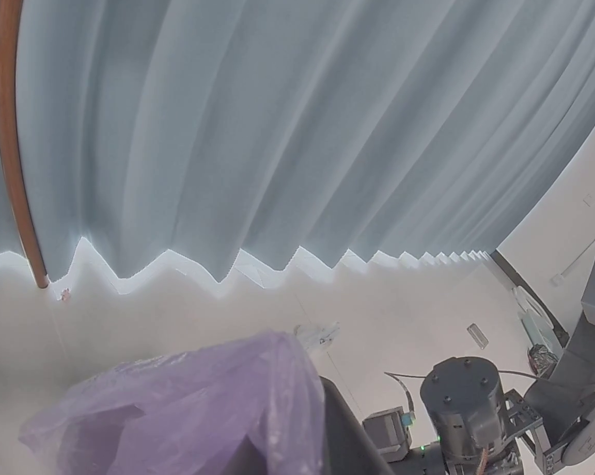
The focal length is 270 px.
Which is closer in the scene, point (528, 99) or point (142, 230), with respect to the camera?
point (142, 230)

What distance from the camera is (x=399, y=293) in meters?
0.977

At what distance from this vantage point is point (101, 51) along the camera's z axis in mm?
291

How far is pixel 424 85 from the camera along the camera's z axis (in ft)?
1.773

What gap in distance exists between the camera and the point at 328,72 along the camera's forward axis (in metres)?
0.462

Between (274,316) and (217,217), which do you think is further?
(274,316)

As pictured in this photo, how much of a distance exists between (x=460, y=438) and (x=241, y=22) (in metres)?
0.559

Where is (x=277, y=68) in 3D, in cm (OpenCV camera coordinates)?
(-3.0, -25.5, 36.5)

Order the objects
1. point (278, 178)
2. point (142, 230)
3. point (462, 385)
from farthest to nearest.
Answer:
point (278, 178)
point (142, 230)
point (462, 385)

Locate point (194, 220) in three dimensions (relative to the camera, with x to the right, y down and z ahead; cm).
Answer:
(-21.9, -3.7, 55.0)

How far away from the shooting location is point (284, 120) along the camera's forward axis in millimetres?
399

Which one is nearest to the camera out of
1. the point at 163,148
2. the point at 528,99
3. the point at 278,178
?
the point at 163,148

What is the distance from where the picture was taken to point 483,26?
0.435 meters

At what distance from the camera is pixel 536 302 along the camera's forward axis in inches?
66.96

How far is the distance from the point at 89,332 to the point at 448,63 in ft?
3.090

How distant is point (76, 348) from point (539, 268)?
2767 millimetres

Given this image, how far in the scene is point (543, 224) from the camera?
1715mm

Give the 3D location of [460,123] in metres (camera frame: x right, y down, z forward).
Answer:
(0.473, -0.335, 0.671)

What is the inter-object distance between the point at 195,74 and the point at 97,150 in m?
0.212

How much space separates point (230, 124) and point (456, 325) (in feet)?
3.662

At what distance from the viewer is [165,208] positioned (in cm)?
49.7

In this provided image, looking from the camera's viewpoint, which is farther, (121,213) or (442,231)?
(442,231)

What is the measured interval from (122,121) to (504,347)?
1616 millimetres
